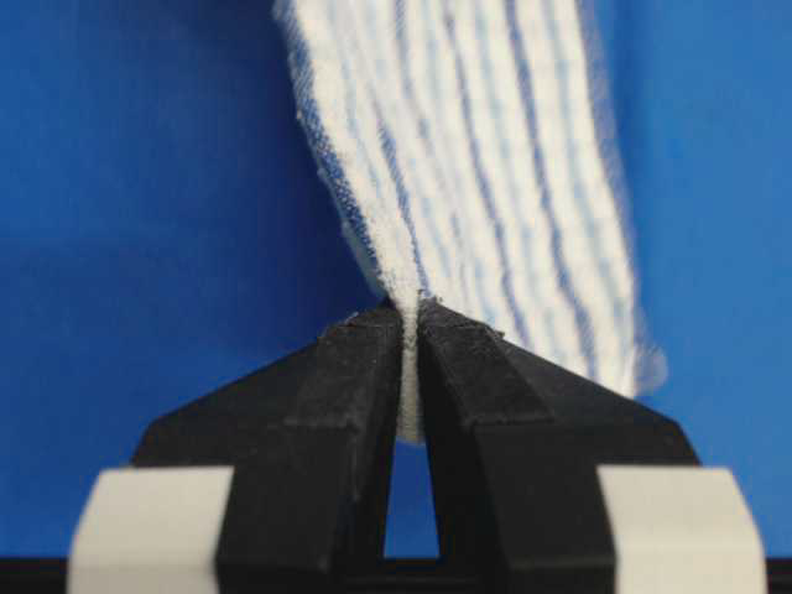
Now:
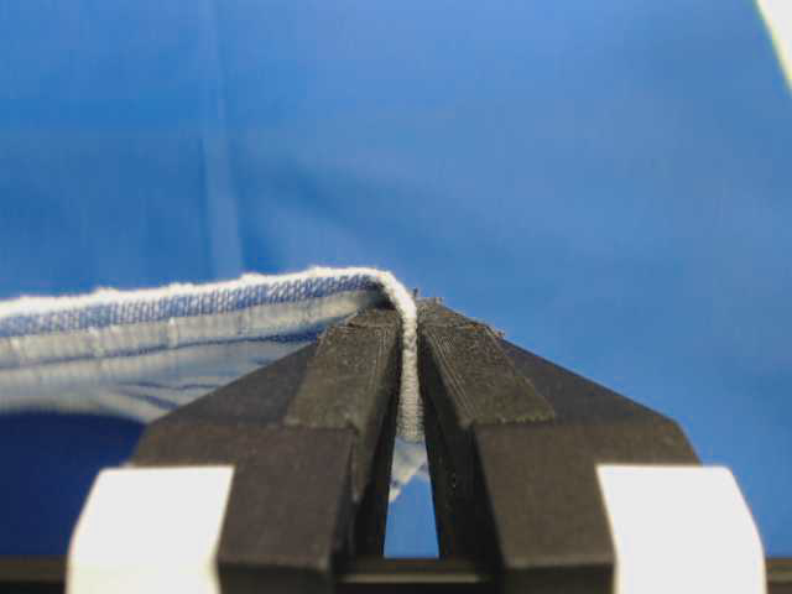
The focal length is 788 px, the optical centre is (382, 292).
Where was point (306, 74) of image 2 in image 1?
out of view
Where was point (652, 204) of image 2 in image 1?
out of view
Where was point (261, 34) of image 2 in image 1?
out of view
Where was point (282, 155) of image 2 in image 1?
out of view
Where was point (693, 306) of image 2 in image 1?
out of view
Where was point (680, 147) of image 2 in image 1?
out of view
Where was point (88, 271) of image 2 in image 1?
out of view
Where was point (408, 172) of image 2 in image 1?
out of view
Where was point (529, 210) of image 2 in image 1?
out of view
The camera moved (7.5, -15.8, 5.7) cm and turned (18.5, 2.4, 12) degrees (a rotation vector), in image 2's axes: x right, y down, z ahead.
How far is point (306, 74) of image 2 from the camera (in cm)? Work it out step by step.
Match in image 1: out of view, so can't triangulate
Depth ≈ 33.8 cm
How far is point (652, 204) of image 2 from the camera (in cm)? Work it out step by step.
Match in image 1: out of view, so can't triangulate
Depth ≈ 32.4 cm
